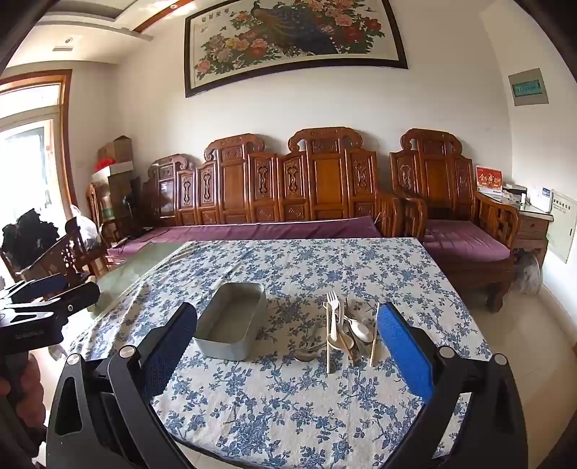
How far off is the fork at x=333, y=314 from whoever took this picture (mm)? Answer in JSON.
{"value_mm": 467}
Give me the depth of the cloth at x=325, y=267. Report lengths in mm. Answer in JSON.
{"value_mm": 699}
Find the distance between the fork at x=333, y=314 and the empty grey metal tray at x=231, y=322. Report lengths in mm. Answer in JSON.
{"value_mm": 239}
I want to know how far the empty grey metal tray at x=231, y=322 is from the camera. Report lengths in mm. Answer in JSON.
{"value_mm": 498}
I want the depth gap: how far behind pixel x=264, y=430 is pixel x=312, y=330 (mm)? Answer in JSON.
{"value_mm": 206}
Tell me the distance between the cloth at x=325, y=267 and pixel x=284, y=79. Report lengths in mm. Answer in JSON.
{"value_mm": 1443}
From where this photo was taken, how far away is pixel x=384, y=270 (mm)? Answer in JSON.
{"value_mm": 638}
Has pixel x=330, y=212 got more than 600 millimeters of space between it and the camera? Answer in JSON.
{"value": true}
